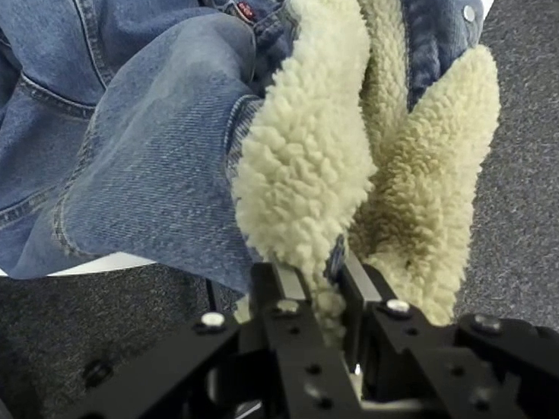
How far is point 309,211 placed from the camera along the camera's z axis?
0.16 meters

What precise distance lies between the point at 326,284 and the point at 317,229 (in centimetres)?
1.7

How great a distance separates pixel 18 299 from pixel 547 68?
1.62 m

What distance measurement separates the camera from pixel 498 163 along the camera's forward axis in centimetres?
161.0

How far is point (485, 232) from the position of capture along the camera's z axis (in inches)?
62.45

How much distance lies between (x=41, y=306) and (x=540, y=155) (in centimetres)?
146.3

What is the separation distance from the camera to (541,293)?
1.64 meters

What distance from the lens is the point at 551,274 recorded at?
165.8 cm

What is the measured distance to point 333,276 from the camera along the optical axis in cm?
16.1

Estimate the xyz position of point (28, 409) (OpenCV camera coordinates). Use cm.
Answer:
(-58.0, 46.5, 113.3)

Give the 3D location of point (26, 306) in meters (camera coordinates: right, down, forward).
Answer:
(-0.587, 0.225, 1.139)

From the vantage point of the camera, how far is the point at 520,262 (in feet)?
5.33

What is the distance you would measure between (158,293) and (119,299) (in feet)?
0.32

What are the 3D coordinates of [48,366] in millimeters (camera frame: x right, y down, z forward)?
(-540, 369, 1152)

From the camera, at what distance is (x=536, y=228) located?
164.7 centimetres

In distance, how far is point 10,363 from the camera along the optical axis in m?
1.12

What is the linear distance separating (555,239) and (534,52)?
1.840 ft
